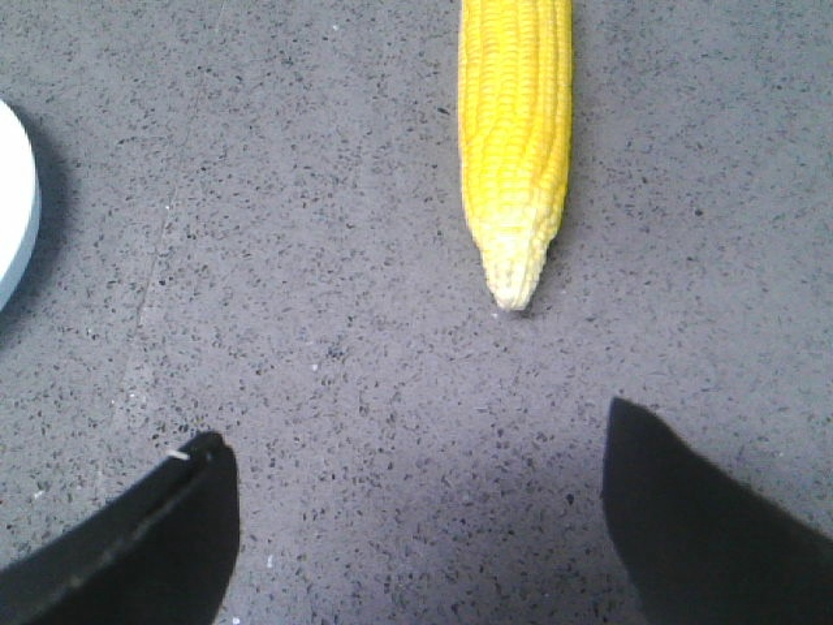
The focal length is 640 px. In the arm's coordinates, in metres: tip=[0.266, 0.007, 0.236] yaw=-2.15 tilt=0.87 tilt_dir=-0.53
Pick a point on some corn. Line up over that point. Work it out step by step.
Corn: pixel (516, 42)
Spot straight below the gripper: (448, 562)
Error right in the picture ≈ 0.038 m
Error up in the picture ≈ 0.198 m
Picture right, in the arm's axes = (cos(yaw), sin(yaw)) = (cos(-2.15), sin(-2.15)) = (-0.547, -0.837)
Picture up, in the arm's axes = (-sin(yaw), cos(yaw)) = (0.837, -0.547)
Move = error right * picture right + error up * picture up = 0.038 * (-0.547, -0.837) + 0.198 * (0.837, -0.547) = (0.145, -0.140) m
Target = tip + move = (0.266, 0.007) + (0.145, -0.140) = (0.411, -0.133) m
Distance to move = sqrt(0.145^2 + (-0.140)^2) = 0.202 m
Lined up before the move (within 0.02 m)? 0.202 >= 0.02, so no
